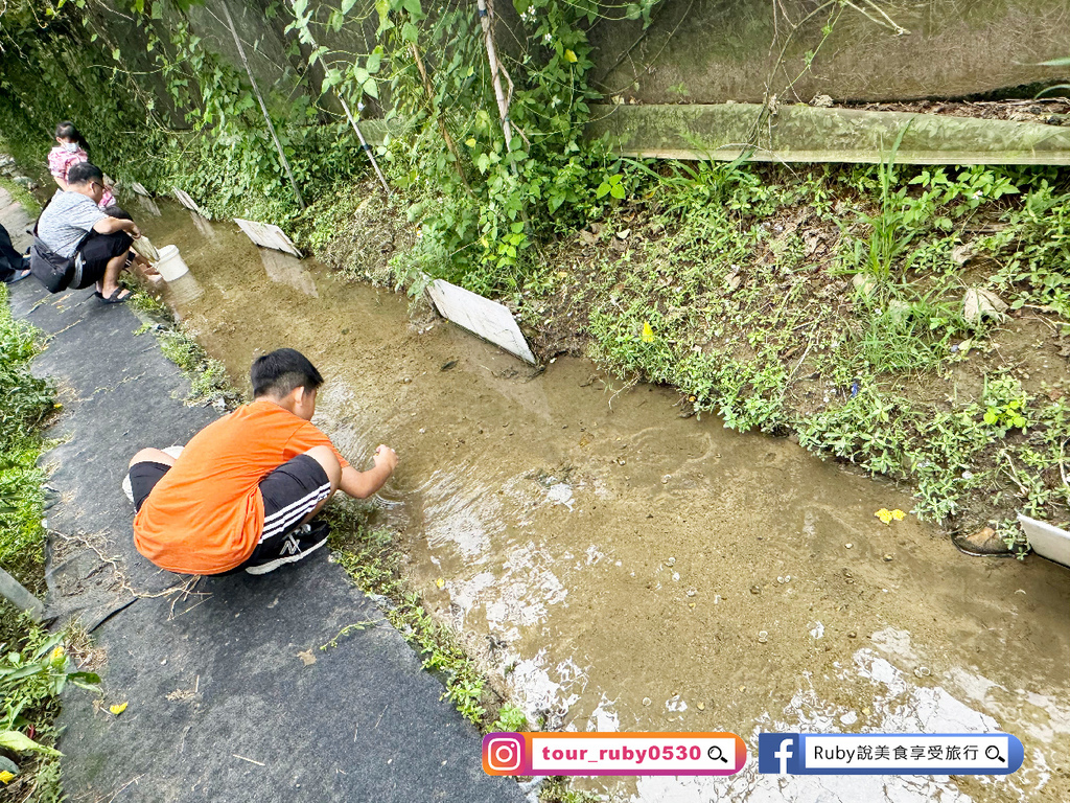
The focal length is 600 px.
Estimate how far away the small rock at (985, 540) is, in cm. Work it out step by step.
Edges: (958, 549), (1013, 549)
Actual span ≈ 20.2 cm
Span in the image = 1013 - 958 = 55 px
Distance from the camera = focal length * actual span / span in the image = 600 * 20.2 / 55 = 220.4 cm
